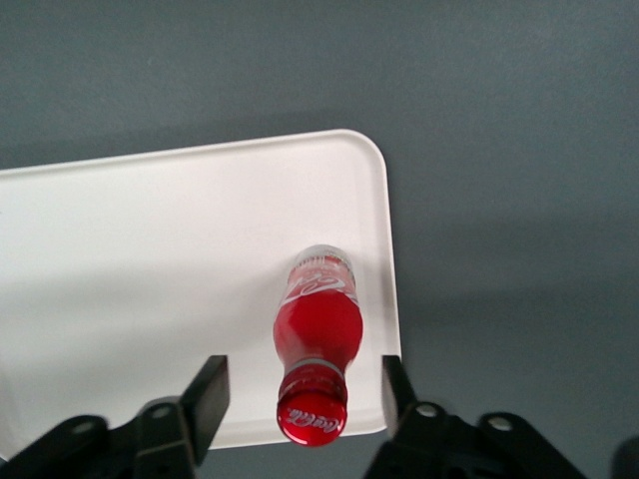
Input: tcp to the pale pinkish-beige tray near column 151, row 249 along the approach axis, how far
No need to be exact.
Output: The pale pinkish-beige tray near column 151, row 249 is 17 cm ahead.
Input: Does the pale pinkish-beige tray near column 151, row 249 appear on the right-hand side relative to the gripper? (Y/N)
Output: N
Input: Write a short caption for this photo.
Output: A gripper above a bottle on a tray
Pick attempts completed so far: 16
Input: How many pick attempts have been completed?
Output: 16 pick attempts
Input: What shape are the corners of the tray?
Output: Rounded
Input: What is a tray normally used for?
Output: It is used for holding or carrying things.
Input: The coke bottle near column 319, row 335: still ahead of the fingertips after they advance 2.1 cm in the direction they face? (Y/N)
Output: Y
